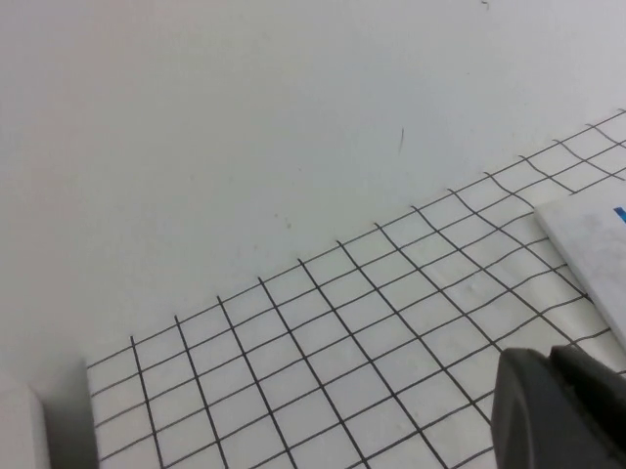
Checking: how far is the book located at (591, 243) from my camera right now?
About 557 mm.
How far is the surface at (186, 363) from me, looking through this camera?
About 574 mm.
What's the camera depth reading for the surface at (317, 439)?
About 475 mm.
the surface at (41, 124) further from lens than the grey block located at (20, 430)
No.
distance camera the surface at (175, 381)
About 560 mm.
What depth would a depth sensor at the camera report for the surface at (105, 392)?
About 571 mm.
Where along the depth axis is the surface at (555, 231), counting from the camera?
About 584 mm.
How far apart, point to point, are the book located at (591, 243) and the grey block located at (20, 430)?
About 573 mm.
